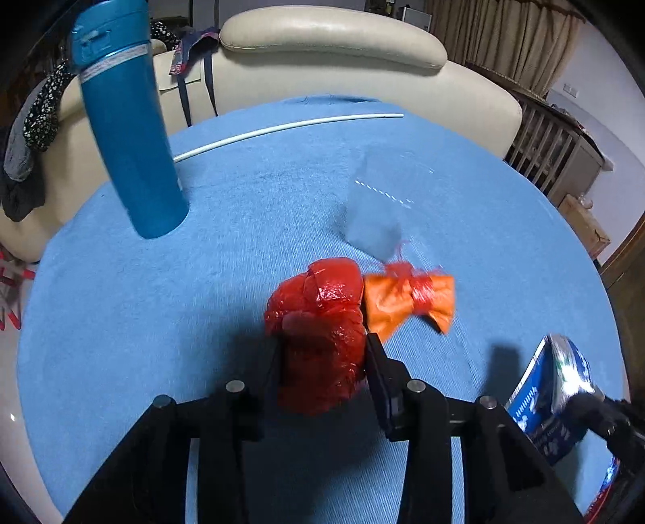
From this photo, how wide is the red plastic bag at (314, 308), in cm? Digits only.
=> 3.5
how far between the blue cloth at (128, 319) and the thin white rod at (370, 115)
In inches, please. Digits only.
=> 19.8
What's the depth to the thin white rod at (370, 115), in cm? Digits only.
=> 40.8
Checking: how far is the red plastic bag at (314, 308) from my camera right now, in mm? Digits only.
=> 112
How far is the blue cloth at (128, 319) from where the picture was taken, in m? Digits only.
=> 0.147
